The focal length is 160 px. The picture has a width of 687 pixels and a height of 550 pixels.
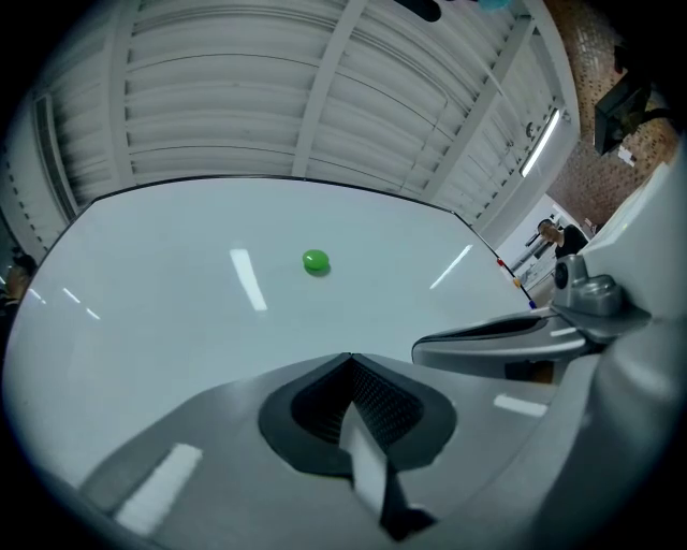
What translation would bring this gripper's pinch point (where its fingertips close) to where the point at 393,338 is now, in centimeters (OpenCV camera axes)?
(3.5, 0.8, 3.4)

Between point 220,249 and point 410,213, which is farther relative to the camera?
point 410,213

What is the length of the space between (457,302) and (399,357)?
0.13 meters

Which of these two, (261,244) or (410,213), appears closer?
(261,244)

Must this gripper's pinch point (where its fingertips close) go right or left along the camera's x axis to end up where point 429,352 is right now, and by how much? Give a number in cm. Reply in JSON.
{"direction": "right", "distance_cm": 4.7}

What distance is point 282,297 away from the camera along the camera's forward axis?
0.14 meters

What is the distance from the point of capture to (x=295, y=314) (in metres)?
0.14

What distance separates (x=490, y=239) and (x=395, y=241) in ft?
11.31

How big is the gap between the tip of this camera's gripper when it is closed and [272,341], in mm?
71

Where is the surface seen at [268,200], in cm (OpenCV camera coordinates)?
(-12.5, -11.7, 23.1)

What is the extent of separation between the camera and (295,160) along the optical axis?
1051 millimetres

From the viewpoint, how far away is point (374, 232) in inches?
9.71

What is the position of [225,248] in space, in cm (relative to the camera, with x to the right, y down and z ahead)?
(-13.3, -2.7, 15.3)

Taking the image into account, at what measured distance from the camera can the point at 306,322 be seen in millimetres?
135

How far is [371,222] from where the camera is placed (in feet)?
0.87

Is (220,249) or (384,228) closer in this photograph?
(220,249)

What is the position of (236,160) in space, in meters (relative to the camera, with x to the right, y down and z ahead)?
(-0.900, -0.920, 1.013)

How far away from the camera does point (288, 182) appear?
0.30 m

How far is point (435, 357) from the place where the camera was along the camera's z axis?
91 millimetres

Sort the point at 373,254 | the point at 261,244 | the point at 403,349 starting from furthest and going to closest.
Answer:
the point at 373,254
the point at 261,244
the point at 403,349

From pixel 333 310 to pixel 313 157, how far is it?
1482 millimetres

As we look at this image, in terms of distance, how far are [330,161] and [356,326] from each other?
1.52 m

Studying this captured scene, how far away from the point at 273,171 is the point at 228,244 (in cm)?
141.9

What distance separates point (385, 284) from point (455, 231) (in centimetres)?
34.8

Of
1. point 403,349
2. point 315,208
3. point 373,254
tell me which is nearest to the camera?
point 403,349

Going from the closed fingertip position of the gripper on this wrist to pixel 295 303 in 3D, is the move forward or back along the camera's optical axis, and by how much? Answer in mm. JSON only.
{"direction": "forward", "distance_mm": 31}

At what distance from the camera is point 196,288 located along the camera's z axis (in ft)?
0.41
